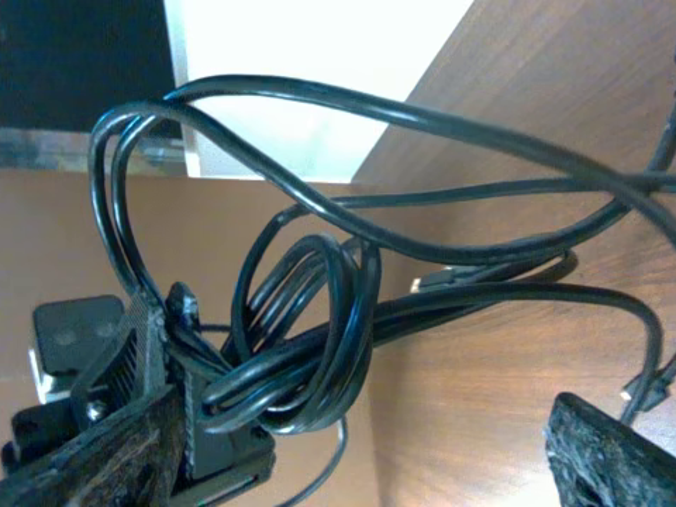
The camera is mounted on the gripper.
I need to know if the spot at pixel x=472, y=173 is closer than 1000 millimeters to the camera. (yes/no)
yes

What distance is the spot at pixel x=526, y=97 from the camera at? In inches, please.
19.5 inches

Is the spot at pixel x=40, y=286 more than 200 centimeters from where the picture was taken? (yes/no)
no

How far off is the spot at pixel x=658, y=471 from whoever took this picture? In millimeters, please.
61 millimeters

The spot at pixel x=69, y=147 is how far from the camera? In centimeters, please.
110.3 centimeters

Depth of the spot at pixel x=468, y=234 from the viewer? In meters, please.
0.615 meters

